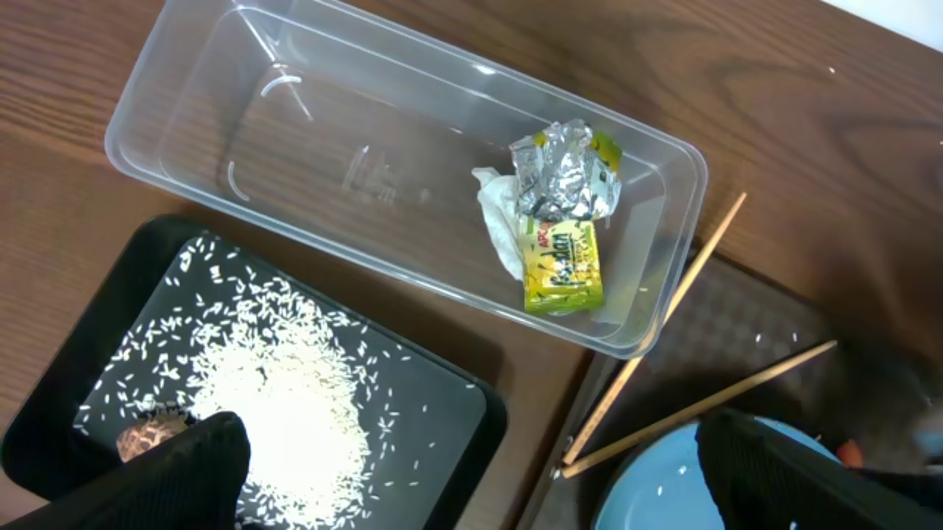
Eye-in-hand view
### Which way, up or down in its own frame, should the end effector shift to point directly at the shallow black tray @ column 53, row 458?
Down.

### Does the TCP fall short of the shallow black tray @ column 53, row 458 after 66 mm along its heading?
Yes.

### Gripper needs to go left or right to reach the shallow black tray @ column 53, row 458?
Left.

